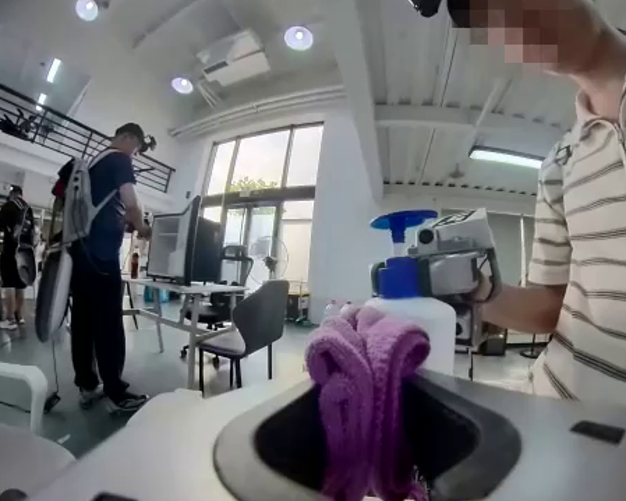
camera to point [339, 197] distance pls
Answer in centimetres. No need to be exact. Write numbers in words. Three hundred eighty-two centimetres
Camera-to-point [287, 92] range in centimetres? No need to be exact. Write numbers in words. Four hundred ten centimetres
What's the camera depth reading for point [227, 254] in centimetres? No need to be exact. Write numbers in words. Two hundred forty-seven centimetres
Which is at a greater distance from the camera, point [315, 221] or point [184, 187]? Point [184, 187]
